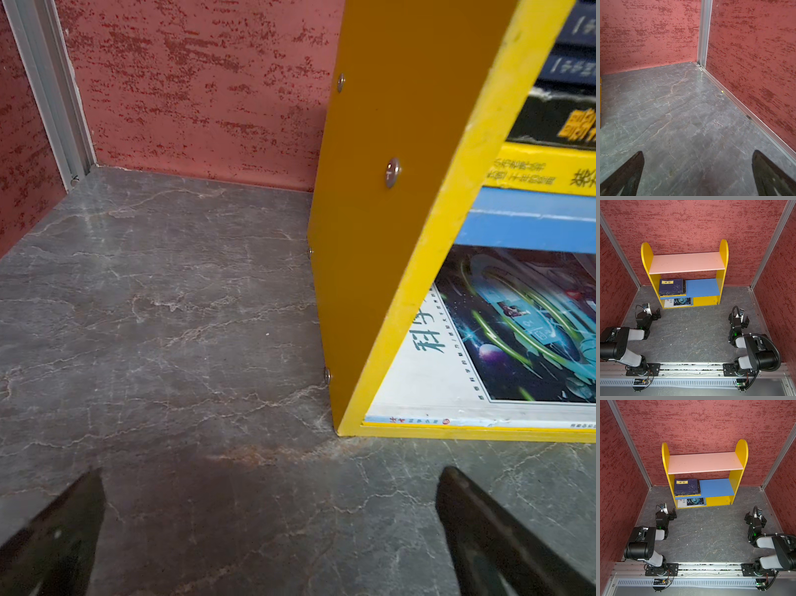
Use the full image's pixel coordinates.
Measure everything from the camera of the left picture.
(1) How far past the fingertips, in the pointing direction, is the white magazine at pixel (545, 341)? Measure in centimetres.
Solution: That'd be 14.1 cm.
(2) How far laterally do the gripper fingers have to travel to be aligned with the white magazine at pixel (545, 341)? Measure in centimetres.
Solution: That's 20.2 cm right.
